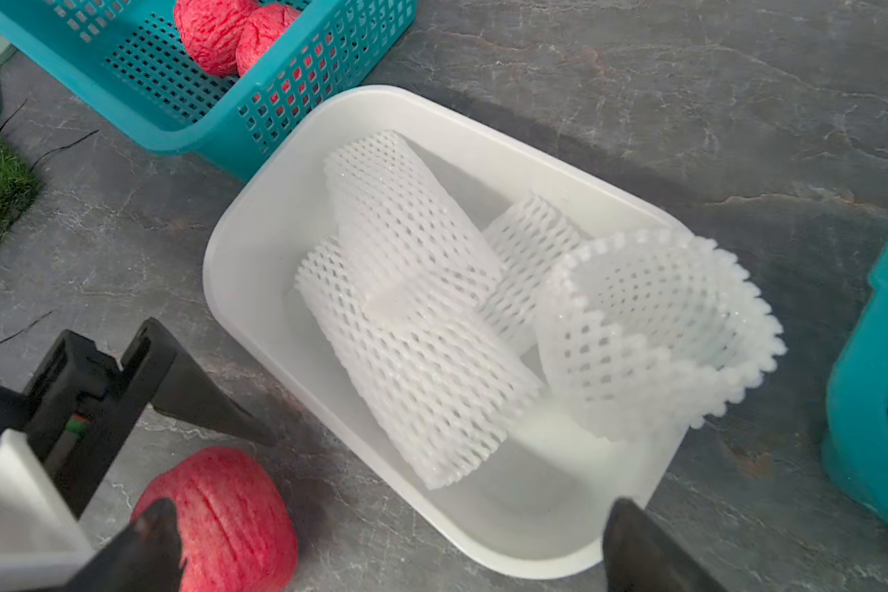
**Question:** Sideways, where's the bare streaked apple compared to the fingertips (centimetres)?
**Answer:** Maybe 7.5 cm left.

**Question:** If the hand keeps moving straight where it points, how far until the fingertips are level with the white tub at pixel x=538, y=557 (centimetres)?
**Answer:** Something like 5.9 cm.

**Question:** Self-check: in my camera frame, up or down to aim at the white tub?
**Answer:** Down in the wrist-cam view.

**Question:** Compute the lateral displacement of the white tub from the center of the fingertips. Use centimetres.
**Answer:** Looks like 5.7 cm right.

